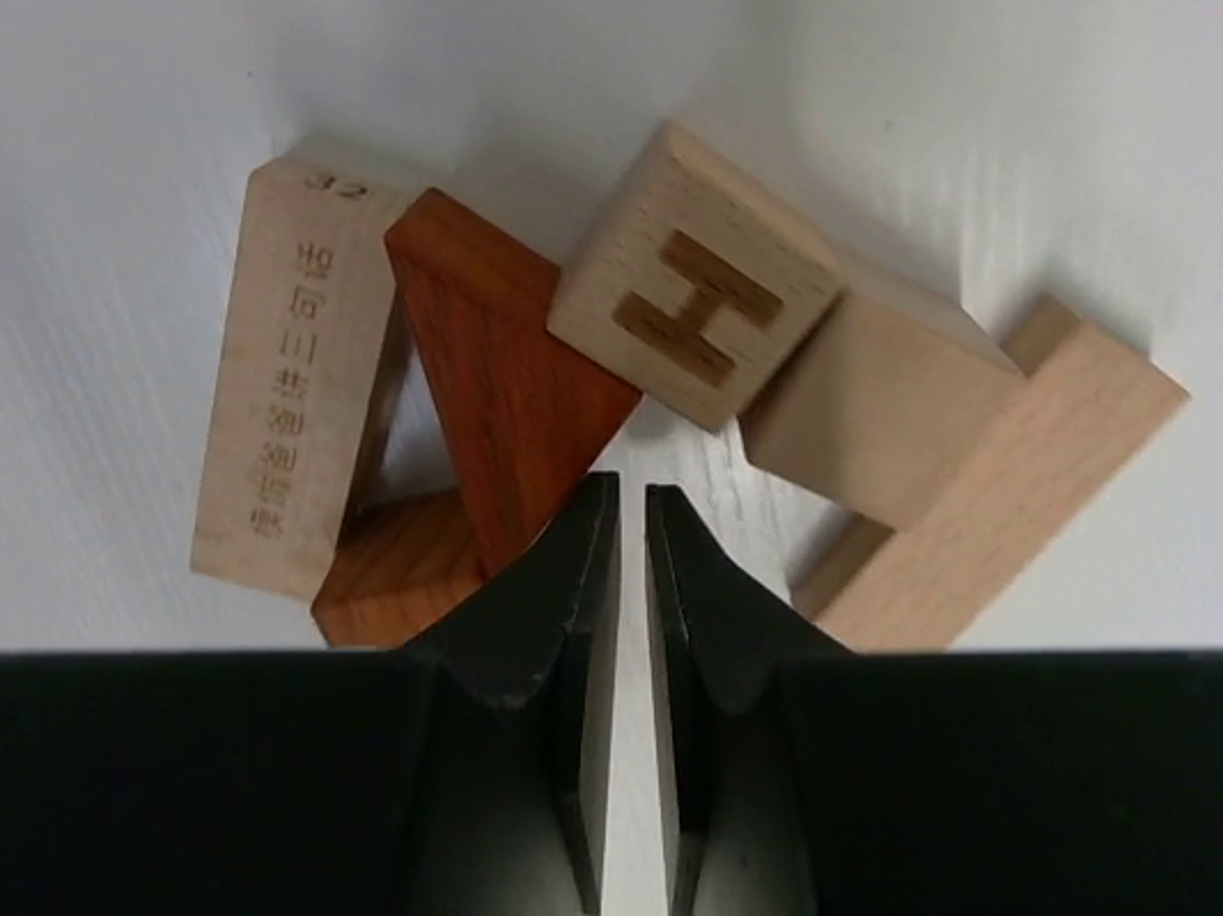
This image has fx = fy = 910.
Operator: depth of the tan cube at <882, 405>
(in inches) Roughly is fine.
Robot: 5 inches
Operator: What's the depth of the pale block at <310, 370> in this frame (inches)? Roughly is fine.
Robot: 6 inches
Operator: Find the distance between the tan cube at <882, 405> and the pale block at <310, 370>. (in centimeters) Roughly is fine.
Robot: 9 centimeters
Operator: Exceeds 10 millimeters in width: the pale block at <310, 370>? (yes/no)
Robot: yes
